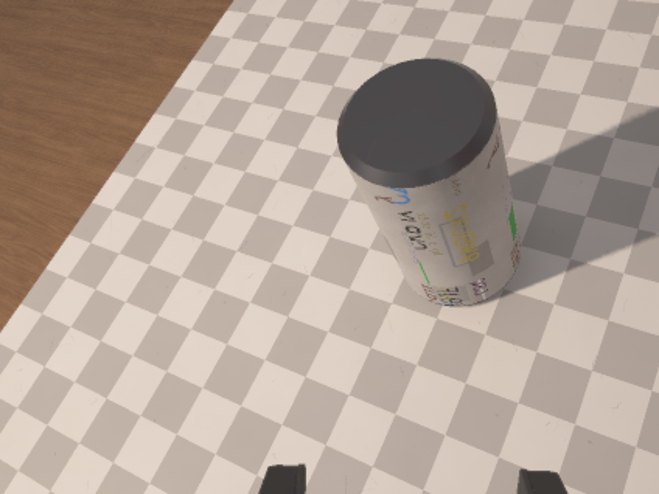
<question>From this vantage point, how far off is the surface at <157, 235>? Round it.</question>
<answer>0.44 m</answer>
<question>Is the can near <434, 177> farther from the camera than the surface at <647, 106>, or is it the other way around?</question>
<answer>the surface at <647, 106></answer>
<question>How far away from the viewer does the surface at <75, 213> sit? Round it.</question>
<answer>1.77 m</answer>
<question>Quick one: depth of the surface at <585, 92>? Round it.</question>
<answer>0.39 m</answer>
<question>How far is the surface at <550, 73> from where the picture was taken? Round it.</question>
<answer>0.40 m</answer>
